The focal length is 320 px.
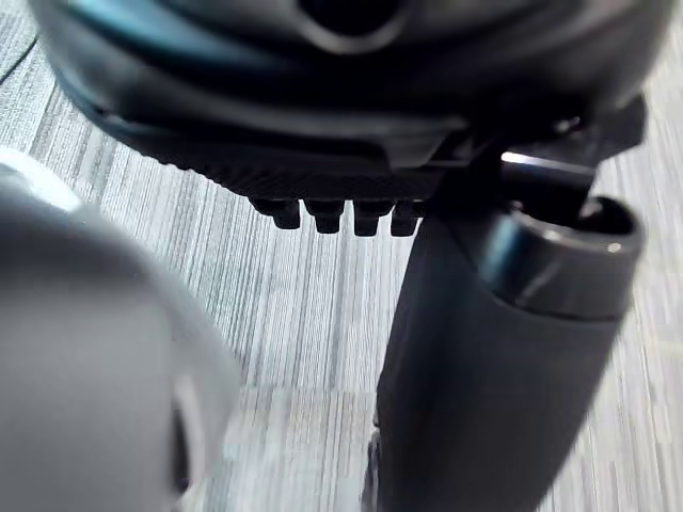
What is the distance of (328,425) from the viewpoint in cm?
54.1

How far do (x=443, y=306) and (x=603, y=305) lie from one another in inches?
0.82

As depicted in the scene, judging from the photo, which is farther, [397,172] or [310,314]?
[310,314]

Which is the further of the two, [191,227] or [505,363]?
[191,227]

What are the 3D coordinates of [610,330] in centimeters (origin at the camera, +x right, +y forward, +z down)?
(3.7, 4.5, 0.8)

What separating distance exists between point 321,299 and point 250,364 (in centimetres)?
16.1

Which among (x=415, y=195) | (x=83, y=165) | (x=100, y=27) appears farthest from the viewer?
(x=83, y=165)

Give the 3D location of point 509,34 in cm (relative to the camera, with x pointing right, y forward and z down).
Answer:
(1.9, 3.8, -2.9)

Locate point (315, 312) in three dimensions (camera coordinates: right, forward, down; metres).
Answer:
(-0.070, 0.569, 0.070)

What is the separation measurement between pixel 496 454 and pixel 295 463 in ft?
1.793

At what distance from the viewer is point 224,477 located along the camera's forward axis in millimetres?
465

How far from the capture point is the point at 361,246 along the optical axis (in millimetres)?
636

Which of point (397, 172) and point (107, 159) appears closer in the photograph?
point (397, 172)

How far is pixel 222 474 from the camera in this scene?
46.5cm

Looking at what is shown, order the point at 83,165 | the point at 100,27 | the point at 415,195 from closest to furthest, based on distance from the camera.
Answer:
the point at 100,27, the point at 415,195, the point at 83,165

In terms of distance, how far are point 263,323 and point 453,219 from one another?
1.691 feet

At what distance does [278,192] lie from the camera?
70 mm

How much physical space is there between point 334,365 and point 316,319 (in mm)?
88

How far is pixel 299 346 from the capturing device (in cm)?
54.6

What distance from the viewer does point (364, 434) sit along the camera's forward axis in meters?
0.564

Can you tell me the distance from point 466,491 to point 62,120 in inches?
26.44

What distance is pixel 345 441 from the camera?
548 mm

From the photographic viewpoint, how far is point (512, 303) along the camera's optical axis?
0.043m
